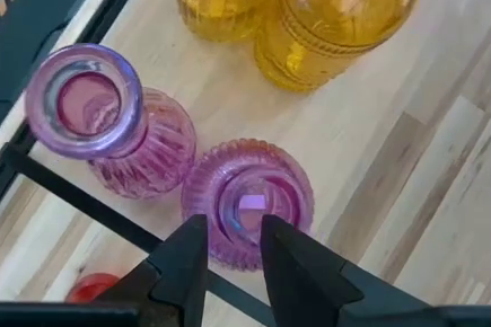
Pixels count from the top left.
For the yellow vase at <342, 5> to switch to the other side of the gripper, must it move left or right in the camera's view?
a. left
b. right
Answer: a. left
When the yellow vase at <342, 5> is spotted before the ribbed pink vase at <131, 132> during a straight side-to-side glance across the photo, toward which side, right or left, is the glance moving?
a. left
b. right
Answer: a. left
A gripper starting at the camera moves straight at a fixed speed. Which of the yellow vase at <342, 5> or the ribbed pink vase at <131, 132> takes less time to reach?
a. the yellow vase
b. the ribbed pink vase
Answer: b. the ribbed pink vase
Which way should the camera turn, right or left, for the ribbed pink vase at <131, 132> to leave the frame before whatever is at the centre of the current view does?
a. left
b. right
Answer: b. right
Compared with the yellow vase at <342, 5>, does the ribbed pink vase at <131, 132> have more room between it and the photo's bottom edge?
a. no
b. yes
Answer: a. no
